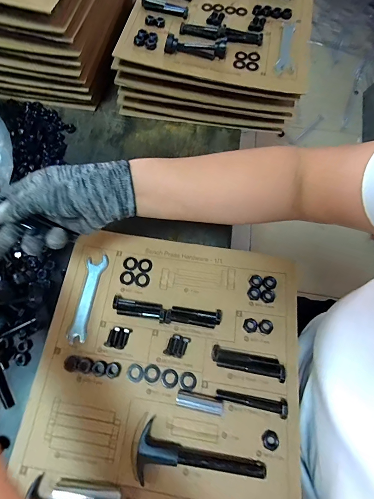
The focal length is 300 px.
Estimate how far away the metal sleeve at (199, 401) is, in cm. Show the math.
Edges: (176, 397), (223, 408)
Actual size across the view ≈ 5.4 cm
Size in the image = √((223 - 176)² + (408 - 397)²) = 48 px
Depth = focal length × actual size / size in the image = 300 × 5.4 / 48 = 33.8 cm
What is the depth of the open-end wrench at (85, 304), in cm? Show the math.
Edges: (102, 255), (76, 342)
Actual size across the view ≈ 11.8 cm
Size in the image = √((102 - 76)² + (342 - 255)²) = 91 px
Depth = focal length × actual size / size in the image = 300 × 11.8 / 91 = 38.9 cm
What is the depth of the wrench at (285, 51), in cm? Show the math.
Edges: (286, 23), (283, 72)
Actual size across the view ≈ 7.9 cm
Size in the image = √((286 - 283)² + (72 - 23)²) = 49 px
Depth = focal length × actual size / size in the image = 300 × 7.9 / 49 = 48.4 cm
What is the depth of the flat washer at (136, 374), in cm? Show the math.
Edges: (135, 363), (135, 383)
Actual size across the view ≈ 2.3 cm
Size in the image = 383 - 363 = 20 px
Depth = focal length × actual size / size in the image = 300 × 2.3 / 20 = 34.5 cm
